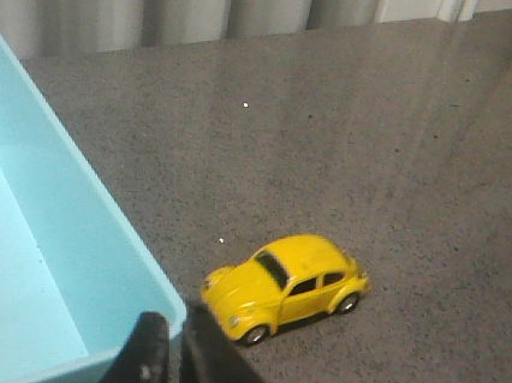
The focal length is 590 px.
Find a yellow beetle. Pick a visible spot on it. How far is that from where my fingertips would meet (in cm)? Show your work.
Where the fingertips would meet: at (171, 382), depth: about 11.6 cm
Yellow beetle: at (299, 276), depth: about 33.6 cm
Ahead = object depth - fingertip depth = 33.6 - 11.6 = 22.0 cm
Right of the fingertips: about 7.2 cm
Down from the fingertips: about 0.3 cm
Total distance = sqrt(ahead^2 + right^2 + down^2) = sqrt(22.0^2 + 7.2^2 + 0.3^2) = 23.2 cm
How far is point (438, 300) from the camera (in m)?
0.399
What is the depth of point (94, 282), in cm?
28.9
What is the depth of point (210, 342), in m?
0.096
